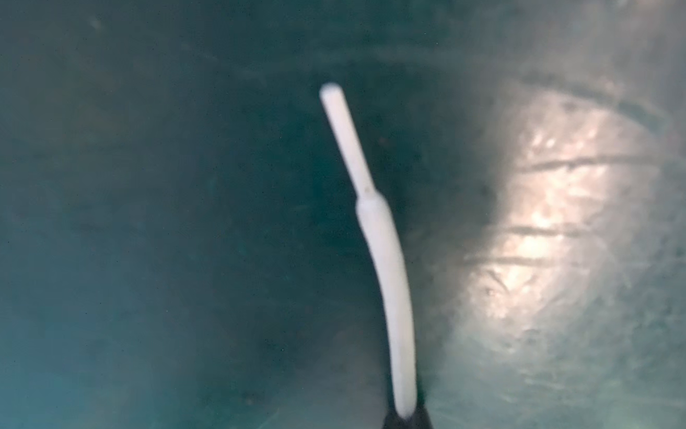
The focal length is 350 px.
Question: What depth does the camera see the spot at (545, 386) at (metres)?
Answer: 0.079 metres.

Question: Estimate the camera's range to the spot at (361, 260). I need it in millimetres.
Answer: 70 millimetres.

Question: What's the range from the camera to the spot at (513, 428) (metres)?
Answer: 0.088 metres.

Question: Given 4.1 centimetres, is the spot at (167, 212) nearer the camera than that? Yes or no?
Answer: No.

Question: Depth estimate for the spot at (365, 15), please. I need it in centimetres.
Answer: 5.0 centimetres.

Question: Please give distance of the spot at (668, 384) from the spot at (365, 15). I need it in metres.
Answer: 0.102 metres.

